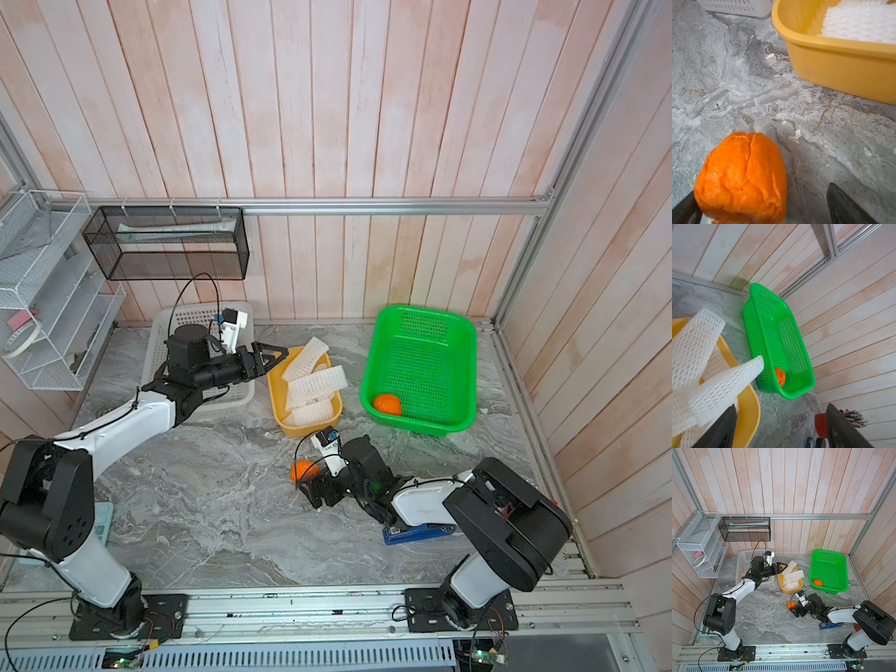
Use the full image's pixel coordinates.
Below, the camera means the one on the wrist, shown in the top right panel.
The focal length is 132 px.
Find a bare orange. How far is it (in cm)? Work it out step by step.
Location: (742, 181)
Edges: (695, 182), (786, 182)
Apparent size = 786 − 695 = 91 px
Real size ≈ 5.4 cm
Depth = focal length × real size / apparent size = 132 × 5.4 / 91 = 7.8 cm
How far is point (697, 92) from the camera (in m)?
0.213
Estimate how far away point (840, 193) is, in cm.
8.1
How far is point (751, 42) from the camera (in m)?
0.222
